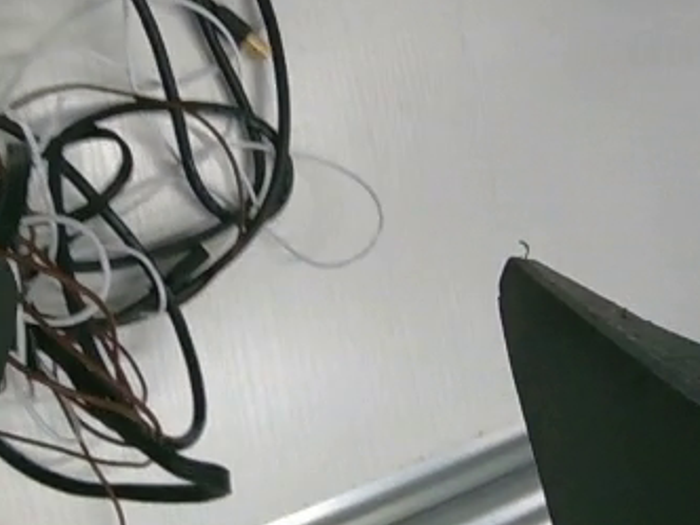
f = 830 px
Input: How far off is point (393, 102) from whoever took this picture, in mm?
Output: 396
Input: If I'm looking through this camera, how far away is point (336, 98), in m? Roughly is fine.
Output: 0.38
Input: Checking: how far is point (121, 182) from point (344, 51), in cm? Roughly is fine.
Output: 12
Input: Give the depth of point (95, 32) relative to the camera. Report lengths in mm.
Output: 322
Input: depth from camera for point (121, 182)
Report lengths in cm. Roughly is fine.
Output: 33
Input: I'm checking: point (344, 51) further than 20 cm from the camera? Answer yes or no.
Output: Yes.
